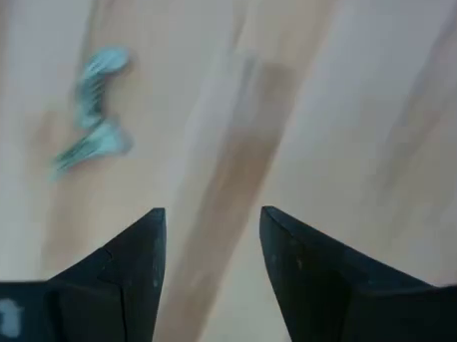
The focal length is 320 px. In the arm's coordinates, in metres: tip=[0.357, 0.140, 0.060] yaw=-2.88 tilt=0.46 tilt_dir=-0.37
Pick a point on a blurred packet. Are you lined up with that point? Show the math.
Blurred packet: pixel (94, 113)
Where the gripper would land: (254, 192)
Error right in the image ~ -0.097 m
Error up in the image ~ 0.045 m
Image right, in the arm's axes = (cos(yaw), sin(yaw)) = (cos(-2.88), sin(-2.88)) = (-0.966, -0.259)
Image up, in the arm's axes = (-sin(yaw), cos(yaw)) = (0.259, -0.966)
Move = error right * image right + error up * image up = -0.097 * (-0.966, -0.259) + 0.045 * (0.259, -0.966) = (0.105, -0.018) m
Goal = tip + move = (0.357, 0.140) + (0.105, -0.018) = (0.462, 0.122) m
Length of the move = sqrt(0.105**2 + (-0.018)**2) = 0.107 m
Lined up (within 0.02 m)? 0.107 >= 0.02, so no
